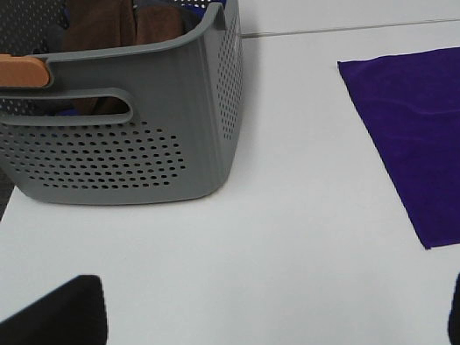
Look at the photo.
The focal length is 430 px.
Prompt: What side-to-side motion aligns the claw with the basket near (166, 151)?
[a] 0.100 m to the left
[b] 0.100 m to the right
Response: a

Prompt: By how much should the gripper move forward to bring its tips level with the basket?
[a] 0.055 m
[b] 0.096 m
[c] 0.289 m
[d] 0.166 m
Response: c

